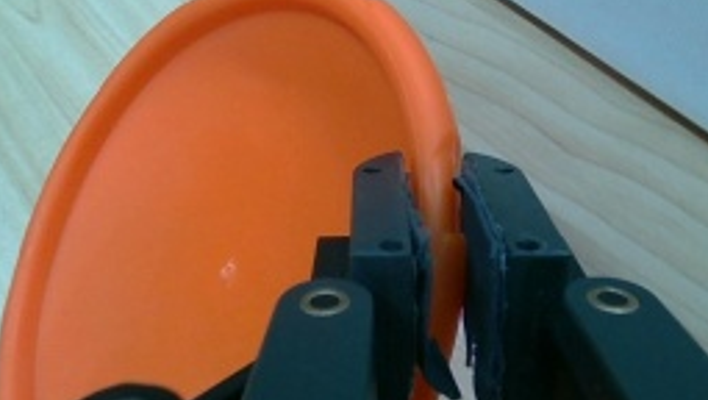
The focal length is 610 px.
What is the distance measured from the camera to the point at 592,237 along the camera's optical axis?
182 mm

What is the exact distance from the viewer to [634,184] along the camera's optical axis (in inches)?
7.43

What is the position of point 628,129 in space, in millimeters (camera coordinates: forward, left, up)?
(199, -93, 24)

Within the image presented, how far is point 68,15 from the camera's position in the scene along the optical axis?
0.869 ft

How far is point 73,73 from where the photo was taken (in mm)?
245

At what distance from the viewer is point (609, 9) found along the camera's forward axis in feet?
0.64

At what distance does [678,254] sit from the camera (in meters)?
0.18

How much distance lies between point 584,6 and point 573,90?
0.03m

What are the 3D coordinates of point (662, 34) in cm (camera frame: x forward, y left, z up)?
(18.3, -9.8, 5.2)

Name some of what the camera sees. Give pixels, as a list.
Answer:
- round orange plastic plate (215, 256)

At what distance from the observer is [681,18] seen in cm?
17.4

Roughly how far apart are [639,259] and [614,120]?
0.05 metres

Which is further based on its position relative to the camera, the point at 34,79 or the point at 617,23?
the point at 34,79

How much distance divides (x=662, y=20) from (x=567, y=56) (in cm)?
4.2

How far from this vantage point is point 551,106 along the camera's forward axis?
208mm
